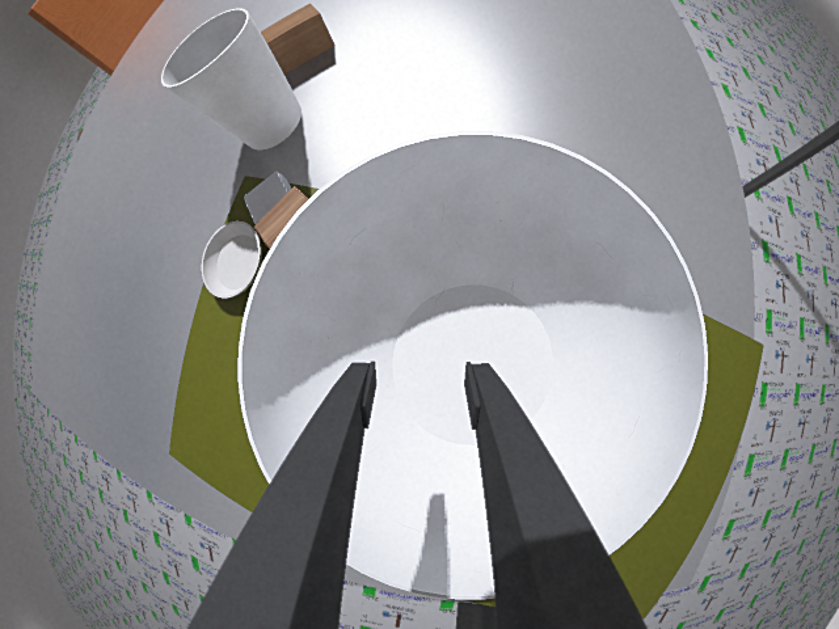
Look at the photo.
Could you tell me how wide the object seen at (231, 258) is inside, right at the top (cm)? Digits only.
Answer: 5.7
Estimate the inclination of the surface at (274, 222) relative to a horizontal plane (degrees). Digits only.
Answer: 0
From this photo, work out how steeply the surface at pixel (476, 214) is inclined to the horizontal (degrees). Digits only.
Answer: 49
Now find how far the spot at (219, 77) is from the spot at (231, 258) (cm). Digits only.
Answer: 13.9
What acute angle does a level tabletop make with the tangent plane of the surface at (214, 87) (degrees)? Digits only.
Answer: 87
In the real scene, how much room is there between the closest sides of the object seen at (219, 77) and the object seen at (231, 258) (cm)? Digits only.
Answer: 7.1
